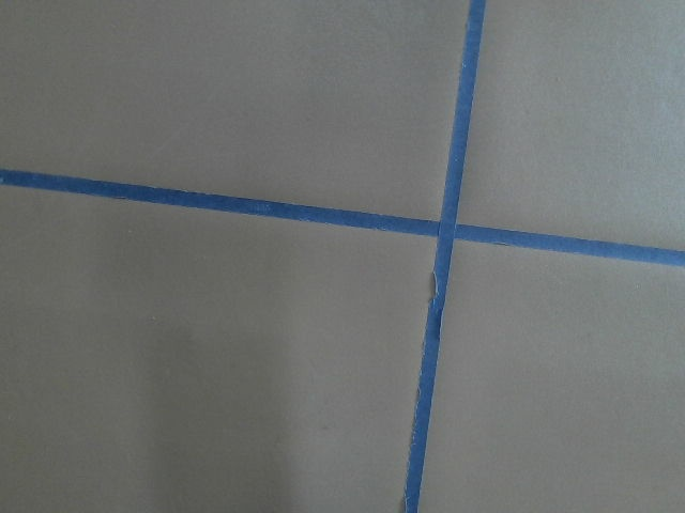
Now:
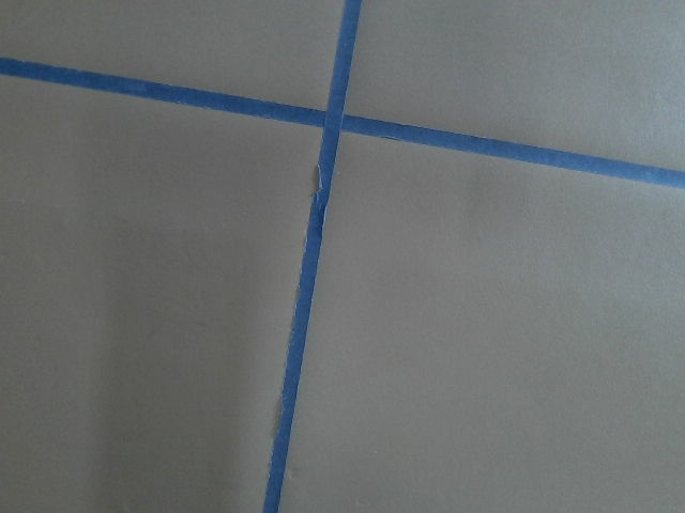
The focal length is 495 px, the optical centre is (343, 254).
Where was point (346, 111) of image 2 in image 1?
[458, 221]
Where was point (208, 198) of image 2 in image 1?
[330, 307]
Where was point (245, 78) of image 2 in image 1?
[363, 195]
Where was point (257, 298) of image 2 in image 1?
[379, 401]
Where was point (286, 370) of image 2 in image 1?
[408, 470]
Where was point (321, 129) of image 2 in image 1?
[436, 239]
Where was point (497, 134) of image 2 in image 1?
[601, 235]
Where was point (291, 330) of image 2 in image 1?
[412, 431]
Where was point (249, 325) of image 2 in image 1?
[372, 428]
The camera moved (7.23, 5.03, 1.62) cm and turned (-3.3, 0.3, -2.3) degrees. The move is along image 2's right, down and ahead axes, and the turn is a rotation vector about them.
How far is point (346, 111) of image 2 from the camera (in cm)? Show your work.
In image 1: (458, 221)
Lens distortion: small
Corrected for the turn = (458, 221) rotated by (3.3, -0.3, 2.3) degrees = (458, 197)
Parallax in x = 458 − 346 = 112 px
Pixels from centre = 458 − 343 = 115 px
Depth = (focal length × move right − pixels from centre × move ahead) ÷ parallax = (495 × 7.23 − 115 × 1.62) ÷ 112 = (3578.85 − 186.3) ÷ 112 = 3392.55 ÷ 112 = 30.3 cm
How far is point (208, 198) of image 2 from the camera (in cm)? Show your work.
In image 1: (330, 307)
Lens distortion: small
Corrected for the turn = (330, 307) rotated by (3.3, -0.3, 2.3) degrees = (326, 278)
Parallax in x = 326 − 208 = 118 px
Pixels from centre = 326 − 343 = -17 px
Depth = (focal length × move right − pixels from centre × move ahead) ÷ parallax = (495 × 7.23 − (-17) × 1.62) ÷ 118 = (3578.85 − (-27.54)) ÷ 118 = 3606.39 ÷ 118 = 30.6 cm
